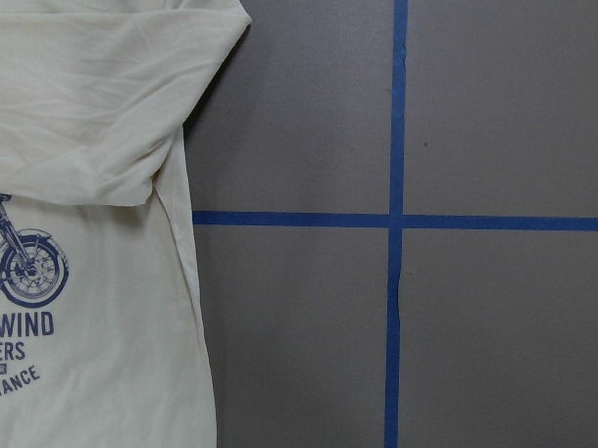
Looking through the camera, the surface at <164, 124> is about 30cm away.
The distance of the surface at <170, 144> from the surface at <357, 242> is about 15cm.
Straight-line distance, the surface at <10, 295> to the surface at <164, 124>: 17cm.
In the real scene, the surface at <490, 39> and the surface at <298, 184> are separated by 18cm, point to point.
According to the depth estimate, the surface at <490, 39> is 34cm from the camera.
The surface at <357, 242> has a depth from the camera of 33cm.
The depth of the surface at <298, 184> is 33cm.
